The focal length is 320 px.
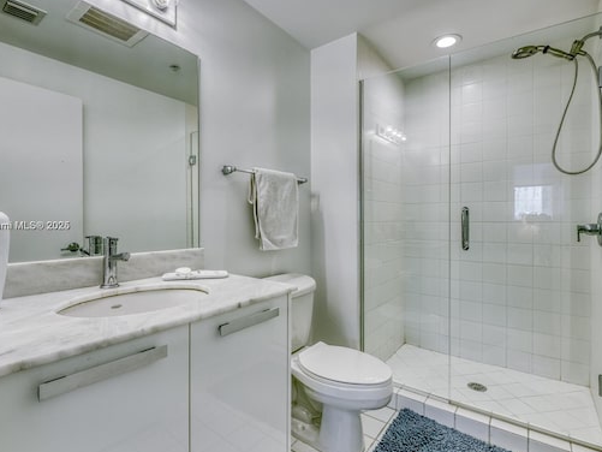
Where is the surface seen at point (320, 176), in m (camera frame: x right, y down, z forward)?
(0.13, -0.34, 2.19)

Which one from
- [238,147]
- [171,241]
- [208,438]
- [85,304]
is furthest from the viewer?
[238,147]

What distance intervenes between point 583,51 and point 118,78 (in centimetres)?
239

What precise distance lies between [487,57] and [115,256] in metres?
2.50

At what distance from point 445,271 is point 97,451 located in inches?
91.1

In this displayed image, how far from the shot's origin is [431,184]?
2424 mm

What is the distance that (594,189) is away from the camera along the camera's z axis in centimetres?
176

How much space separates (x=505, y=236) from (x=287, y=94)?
177 cm

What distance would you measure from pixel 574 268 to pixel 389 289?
44.6 inches

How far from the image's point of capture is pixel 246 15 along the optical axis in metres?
1.75

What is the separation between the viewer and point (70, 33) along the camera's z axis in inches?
44.1

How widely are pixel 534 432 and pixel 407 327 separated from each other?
1.05m

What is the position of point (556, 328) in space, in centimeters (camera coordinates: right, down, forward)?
(167, 67, 207)

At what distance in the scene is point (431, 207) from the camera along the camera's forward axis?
2.43 m

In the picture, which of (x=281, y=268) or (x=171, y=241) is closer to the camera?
(x=171, y=241)

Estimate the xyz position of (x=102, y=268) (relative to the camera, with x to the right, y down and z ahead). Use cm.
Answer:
(-72, 15, 115)

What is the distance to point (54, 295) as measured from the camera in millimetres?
1000

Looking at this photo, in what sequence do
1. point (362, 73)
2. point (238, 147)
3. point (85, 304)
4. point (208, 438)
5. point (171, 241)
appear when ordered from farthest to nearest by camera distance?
point (362, 73), point (238, 147), point (171, 241), point (85, 304), point (208, 438)

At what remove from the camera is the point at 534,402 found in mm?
1775

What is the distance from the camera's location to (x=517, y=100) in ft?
7.08

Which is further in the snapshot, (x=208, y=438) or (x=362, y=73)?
(x=362, y=73)

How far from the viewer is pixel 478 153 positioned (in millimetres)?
2280

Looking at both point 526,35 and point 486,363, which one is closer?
point 526,35
